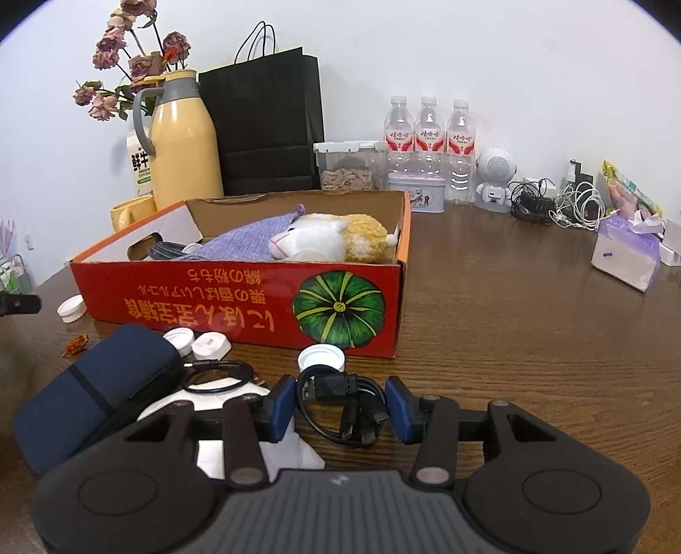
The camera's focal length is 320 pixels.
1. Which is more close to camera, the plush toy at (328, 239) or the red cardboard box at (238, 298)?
red cardboard box
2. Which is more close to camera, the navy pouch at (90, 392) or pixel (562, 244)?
navy pouch at (90, 392)
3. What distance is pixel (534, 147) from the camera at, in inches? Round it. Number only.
21
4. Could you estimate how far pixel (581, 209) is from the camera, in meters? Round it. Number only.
0.49
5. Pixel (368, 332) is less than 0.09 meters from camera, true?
no
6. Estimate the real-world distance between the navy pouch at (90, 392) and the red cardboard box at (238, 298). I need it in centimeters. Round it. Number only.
12
